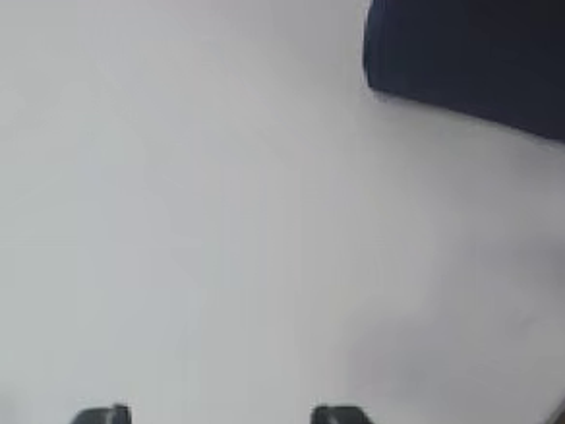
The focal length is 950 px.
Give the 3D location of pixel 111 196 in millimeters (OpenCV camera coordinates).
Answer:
(-77, -7, 424)

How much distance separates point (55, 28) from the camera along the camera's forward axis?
1.623ft

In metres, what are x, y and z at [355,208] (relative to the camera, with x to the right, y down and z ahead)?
(0.031, -0.002, 0.414)

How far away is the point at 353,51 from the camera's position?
472 millimetres

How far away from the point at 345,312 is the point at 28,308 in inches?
5.17

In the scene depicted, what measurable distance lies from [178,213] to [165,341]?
0.211ft

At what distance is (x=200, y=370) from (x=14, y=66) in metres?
0.20

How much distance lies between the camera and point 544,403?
35.8 centimetres

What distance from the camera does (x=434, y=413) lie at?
0.36 m

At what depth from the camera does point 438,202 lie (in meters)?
0.41

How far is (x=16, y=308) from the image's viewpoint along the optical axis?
1.280ft

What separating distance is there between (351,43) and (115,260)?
6.48 inches

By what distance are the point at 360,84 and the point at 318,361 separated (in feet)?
0.49

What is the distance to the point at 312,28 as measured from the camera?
1.588 feet

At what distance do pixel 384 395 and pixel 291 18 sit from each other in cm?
21.3

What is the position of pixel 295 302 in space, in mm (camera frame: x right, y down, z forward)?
(5, 37, 387)

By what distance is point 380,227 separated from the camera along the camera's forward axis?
1.337 ft

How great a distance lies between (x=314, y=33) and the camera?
1.578ft
